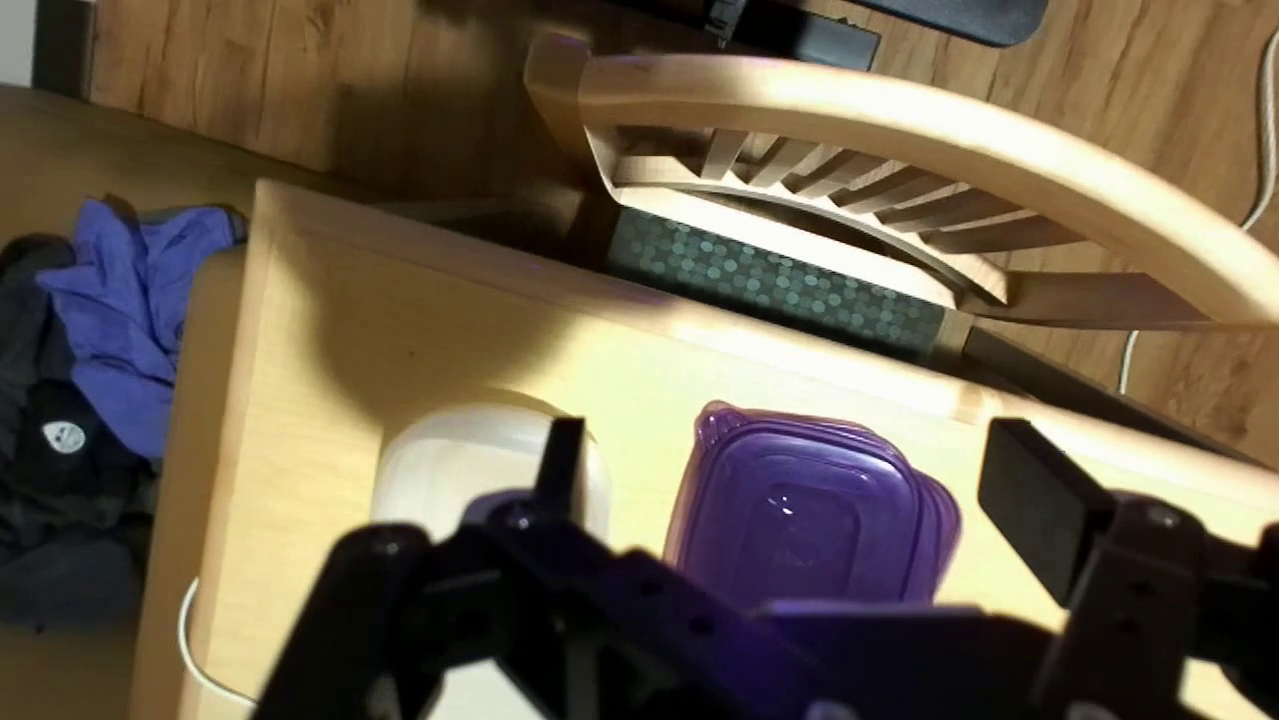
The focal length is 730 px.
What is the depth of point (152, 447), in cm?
71.8
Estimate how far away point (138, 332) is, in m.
0.701
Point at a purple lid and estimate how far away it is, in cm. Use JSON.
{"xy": [799, 490], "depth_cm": 51.1}
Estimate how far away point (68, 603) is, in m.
0.842
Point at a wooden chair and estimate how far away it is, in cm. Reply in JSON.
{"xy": [899, 131], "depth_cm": 38.5}
